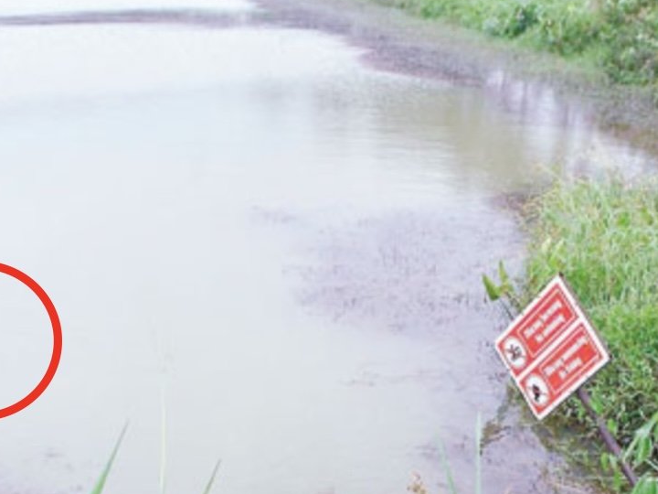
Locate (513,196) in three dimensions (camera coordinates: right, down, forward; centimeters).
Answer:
(103, -28, 597)

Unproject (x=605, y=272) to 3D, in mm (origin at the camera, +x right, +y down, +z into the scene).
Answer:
(1017, 92, 3916)

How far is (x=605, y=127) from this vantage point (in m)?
7.54

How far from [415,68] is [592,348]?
27.1 feet

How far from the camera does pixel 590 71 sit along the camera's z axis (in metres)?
9.49

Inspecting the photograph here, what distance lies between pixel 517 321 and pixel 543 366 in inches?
5.2

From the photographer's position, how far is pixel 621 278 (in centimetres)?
384

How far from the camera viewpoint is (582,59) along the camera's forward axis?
32.6ft

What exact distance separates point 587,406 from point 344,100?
21.1ft

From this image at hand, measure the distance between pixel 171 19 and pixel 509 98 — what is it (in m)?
7.78

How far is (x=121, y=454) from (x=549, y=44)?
8.36 meters

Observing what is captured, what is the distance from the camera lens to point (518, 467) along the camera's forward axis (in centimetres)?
314

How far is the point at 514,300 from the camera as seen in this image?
413 cm

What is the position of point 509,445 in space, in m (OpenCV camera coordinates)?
(0.56, 0.61, 3.28)

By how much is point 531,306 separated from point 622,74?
6.69 m

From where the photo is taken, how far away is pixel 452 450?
329 cm

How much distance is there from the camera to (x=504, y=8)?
12.4 meters

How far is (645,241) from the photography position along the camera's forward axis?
13.3ft
